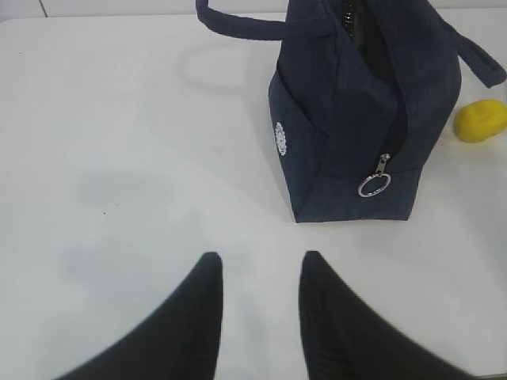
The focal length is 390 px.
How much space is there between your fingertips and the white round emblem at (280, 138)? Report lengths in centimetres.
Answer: 30.0
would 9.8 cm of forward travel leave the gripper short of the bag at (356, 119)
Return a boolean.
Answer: True
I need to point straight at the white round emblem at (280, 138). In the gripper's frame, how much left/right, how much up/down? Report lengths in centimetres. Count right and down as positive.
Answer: 2.4, 3.7
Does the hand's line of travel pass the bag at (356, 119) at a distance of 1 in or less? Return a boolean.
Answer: False
